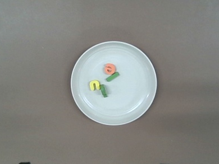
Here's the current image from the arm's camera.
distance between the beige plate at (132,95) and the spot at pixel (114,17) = 18.8 cm
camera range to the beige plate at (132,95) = 52.5 cm
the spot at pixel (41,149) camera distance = 56.5 cm
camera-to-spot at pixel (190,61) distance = 50.9 cm
